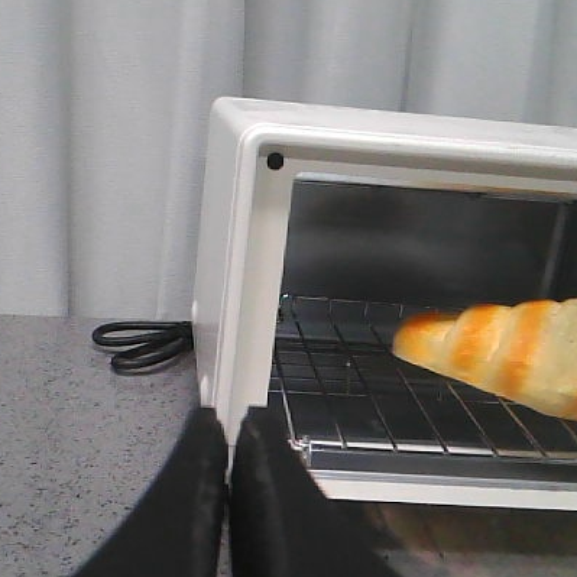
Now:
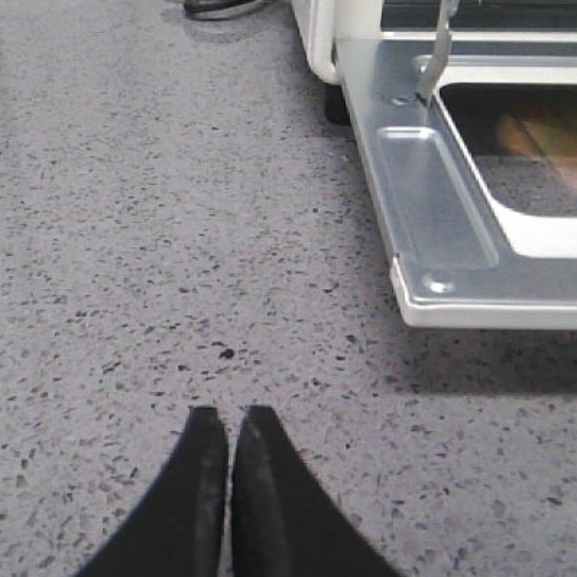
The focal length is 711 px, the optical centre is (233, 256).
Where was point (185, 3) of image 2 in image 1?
[112, 360]
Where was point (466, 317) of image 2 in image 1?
out of view
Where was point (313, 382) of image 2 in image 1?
out of view
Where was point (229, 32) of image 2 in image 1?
[147, 391]
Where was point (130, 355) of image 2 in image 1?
out of view
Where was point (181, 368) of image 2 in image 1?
out of view
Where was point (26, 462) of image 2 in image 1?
out of view
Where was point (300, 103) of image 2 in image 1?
hidden
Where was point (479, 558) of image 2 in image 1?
out of view
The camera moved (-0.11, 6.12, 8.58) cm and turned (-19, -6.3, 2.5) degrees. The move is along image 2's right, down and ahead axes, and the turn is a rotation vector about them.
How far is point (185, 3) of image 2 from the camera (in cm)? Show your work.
In image 1: (112, 360)
Lens distortion: small
Without the rotation = (112, 360) rotated by (19, 6.3, -2.5) degrees = (191, 125)
Disparity in y = 125 - 3 = 122 px
Pixels from centre = 125 - 256 = -131 px
Depth = (focal length · move down - pixels from centre · move ahead) / disparity = (711 · 6.12 - (-131) · 8.58) / 122 = (4351.32 - (-1123.98)) / 122 = 5475.3 / 122 = 44.9 cm
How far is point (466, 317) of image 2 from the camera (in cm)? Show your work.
In image 1: out of view, so can't triangulate
Depth by eye ≈ 16.9 cm
